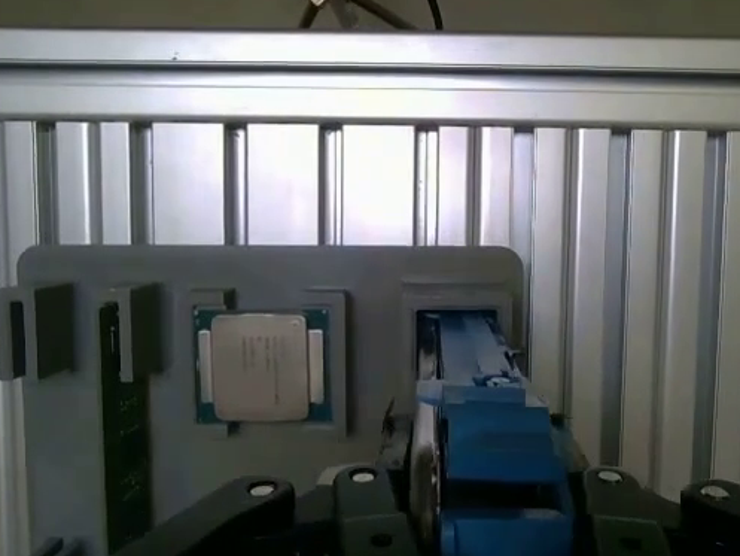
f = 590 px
Measure the width of the small square white-topped chip at column 259, row 349 from the image. I need it in mm. Reply in plain English.
I'd estimate 37mm.

How much distance separates the camera from the small square white-topped chip at column 259, row 349? I need it in mm. Reply in plain English.
About 226mm from the camera.

